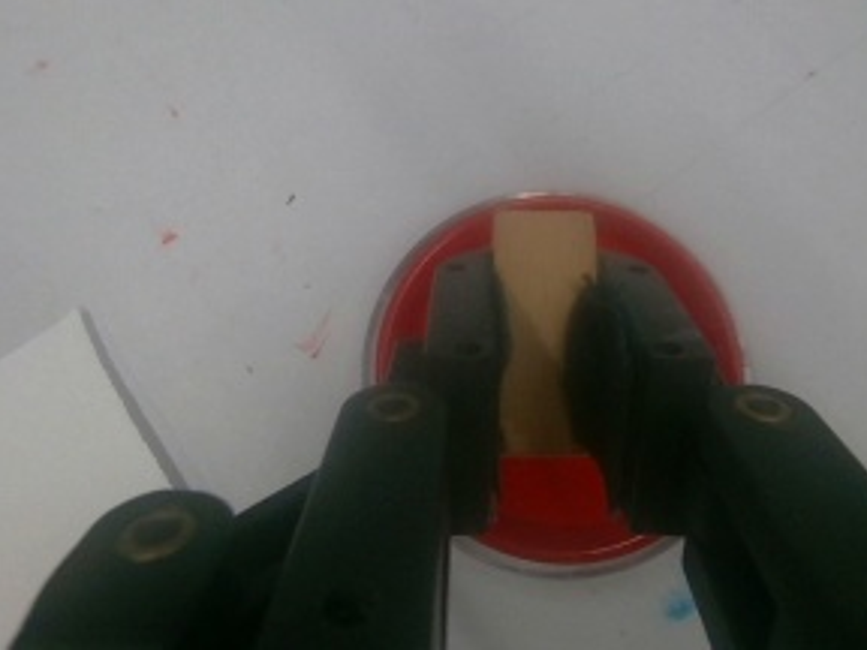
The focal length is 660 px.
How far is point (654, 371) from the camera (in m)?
0.076
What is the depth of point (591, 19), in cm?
17.9
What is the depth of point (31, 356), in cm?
14.2
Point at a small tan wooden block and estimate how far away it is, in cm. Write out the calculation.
Pixel: (543, 239)
Edge pixels: (544, 212), (544, 452)
Size in the image = 452 − 212 = 240 px
True size ≈ 3.6 cm
Depth = focal length × true size / size in the image = 660 × 3.6 / 240 = 9.9 cm
